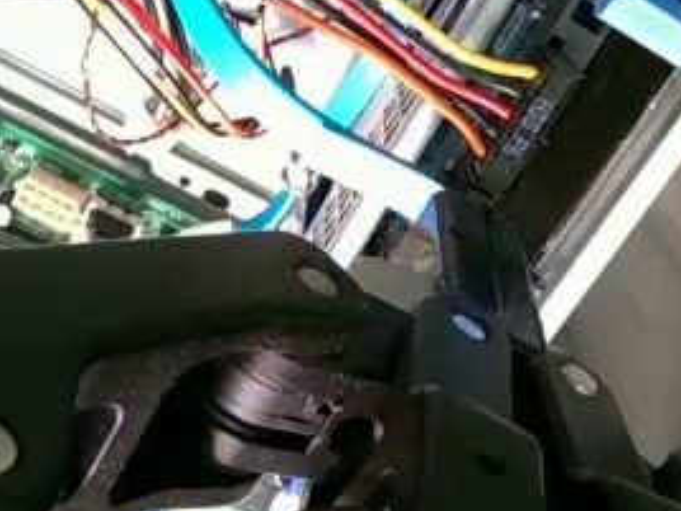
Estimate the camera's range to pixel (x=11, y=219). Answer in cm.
Estimated at 32.3 cm.
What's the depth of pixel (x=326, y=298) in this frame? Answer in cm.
I'd estimate 11.2 cm.
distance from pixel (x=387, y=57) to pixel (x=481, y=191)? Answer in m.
0.029 m or so.
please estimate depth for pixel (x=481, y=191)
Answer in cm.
Approximately 17.4 cm.
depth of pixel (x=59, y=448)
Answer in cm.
7.5 cm or so.
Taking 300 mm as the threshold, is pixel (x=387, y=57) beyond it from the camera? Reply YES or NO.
NO
